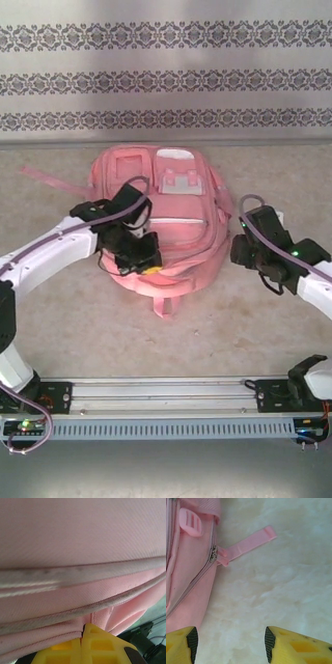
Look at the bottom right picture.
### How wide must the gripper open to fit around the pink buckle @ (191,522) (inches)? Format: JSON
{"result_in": 1.1}

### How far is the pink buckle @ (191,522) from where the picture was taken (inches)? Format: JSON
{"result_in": 6.4}

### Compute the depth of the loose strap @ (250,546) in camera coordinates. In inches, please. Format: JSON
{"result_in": 10.1}

